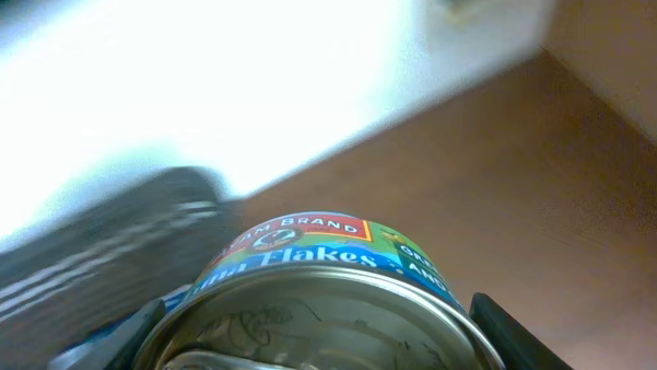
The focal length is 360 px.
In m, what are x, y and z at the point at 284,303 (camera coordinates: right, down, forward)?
(-0.007, 0.020, 0.060)

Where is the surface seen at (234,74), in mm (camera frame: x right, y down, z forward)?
(-116, -135, 435)

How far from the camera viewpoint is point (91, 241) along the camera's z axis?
38.6cm

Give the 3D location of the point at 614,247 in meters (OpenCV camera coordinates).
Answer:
(0.379, 0.083, 0.470)

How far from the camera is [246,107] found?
487mm

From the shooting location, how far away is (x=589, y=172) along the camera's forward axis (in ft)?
1.698

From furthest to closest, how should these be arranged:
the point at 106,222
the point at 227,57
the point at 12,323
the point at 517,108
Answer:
the point at 517,108
the point at 12,323
the point at 227,57
the point at 106,222

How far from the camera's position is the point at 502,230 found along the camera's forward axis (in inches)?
20.20

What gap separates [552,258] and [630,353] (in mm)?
127

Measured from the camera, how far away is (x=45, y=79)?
1.137 ft

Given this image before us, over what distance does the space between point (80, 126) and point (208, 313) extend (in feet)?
1.451

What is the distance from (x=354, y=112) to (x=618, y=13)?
37.7 centimetres

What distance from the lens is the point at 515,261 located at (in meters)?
0.492

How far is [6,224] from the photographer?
0.476 m

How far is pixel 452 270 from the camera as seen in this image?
0.507m

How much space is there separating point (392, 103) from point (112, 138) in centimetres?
42.7

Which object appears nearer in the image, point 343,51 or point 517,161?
point 343,51

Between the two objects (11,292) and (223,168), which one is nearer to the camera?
(11,292)

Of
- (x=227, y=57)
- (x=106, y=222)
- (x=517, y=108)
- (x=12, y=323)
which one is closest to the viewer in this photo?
(x=106, y=222)

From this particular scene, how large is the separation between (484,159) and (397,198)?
15.1 cm

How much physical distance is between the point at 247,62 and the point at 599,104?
0.539 m

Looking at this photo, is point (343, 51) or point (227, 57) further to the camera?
point (343, 51)

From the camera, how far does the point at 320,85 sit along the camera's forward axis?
0.511 m
